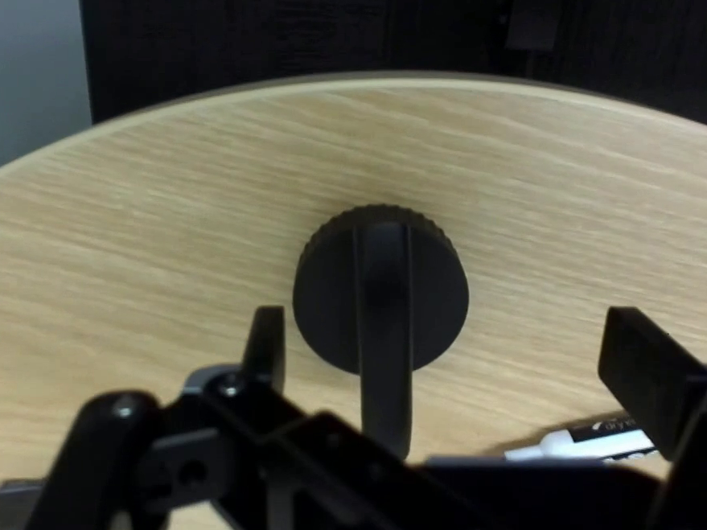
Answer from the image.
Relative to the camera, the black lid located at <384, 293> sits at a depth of 19.0 centimeters.
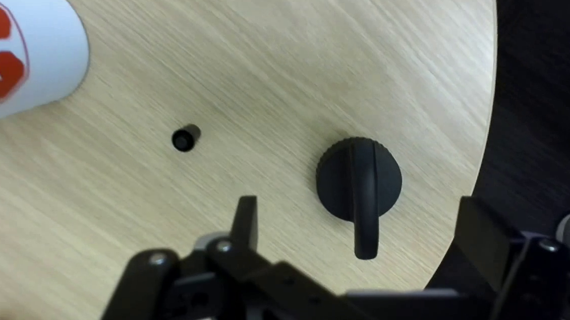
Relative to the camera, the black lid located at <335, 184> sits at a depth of 29.5 centimeters.
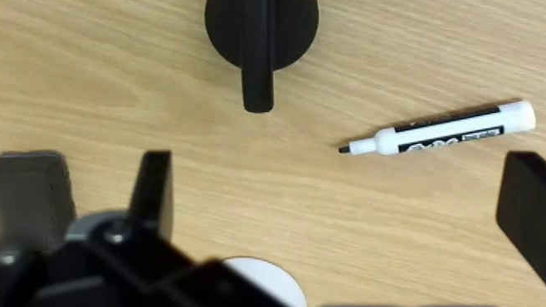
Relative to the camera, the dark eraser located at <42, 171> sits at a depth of 40.0 centimeters.
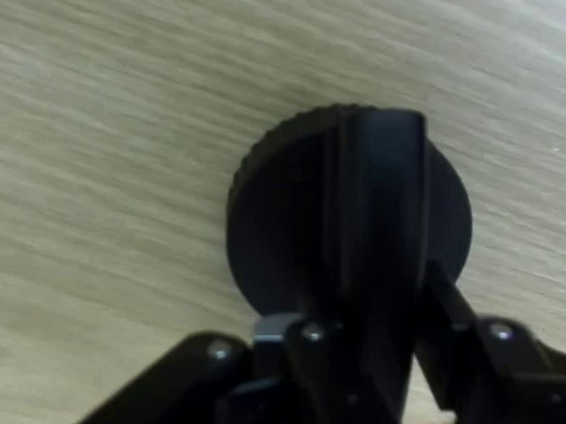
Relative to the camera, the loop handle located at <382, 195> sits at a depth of 13.6 centimeters.
